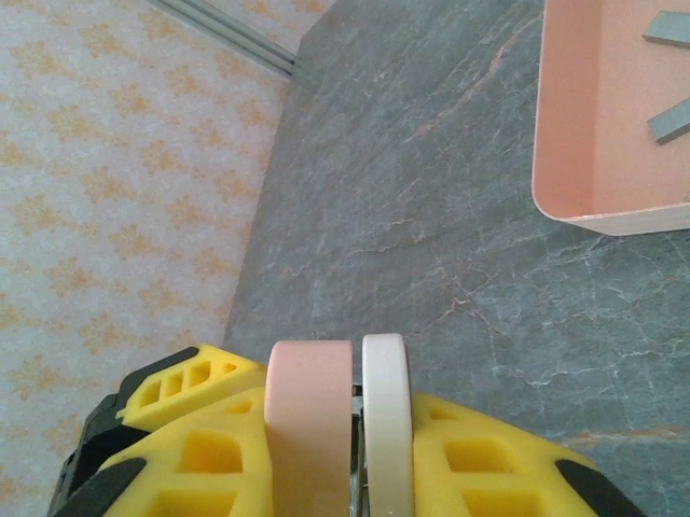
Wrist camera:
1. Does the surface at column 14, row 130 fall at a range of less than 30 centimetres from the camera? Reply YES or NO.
NO
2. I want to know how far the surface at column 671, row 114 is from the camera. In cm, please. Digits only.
19
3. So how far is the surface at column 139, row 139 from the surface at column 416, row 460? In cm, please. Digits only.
71
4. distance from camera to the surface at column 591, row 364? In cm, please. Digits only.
20
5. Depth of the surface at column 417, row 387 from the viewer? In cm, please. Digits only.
28
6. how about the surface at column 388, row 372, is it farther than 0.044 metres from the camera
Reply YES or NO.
YES
